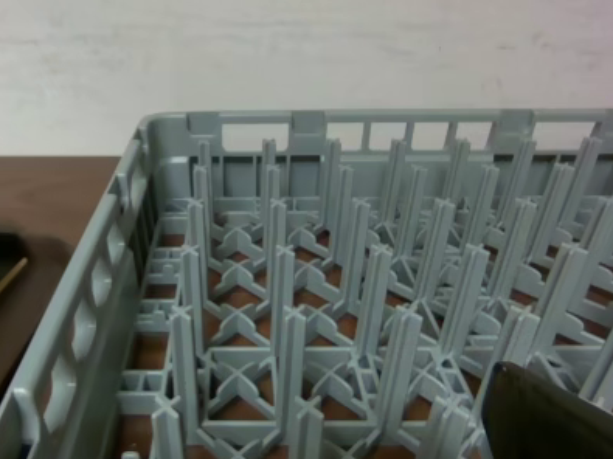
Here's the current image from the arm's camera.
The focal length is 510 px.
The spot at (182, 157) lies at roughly 46.1 cm from the camera.
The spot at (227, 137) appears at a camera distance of 48.5 cm.
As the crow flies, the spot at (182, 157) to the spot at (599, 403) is 35.7 cm.
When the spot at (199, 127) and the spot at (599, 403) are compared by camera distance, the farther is the spot at (199, 127).
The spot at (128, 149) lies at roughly 36.0 cm from the camera.
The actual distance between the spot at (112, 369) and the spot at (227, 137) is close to 27.4 cm.
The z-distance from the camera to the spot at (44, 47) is 52.4 cm.
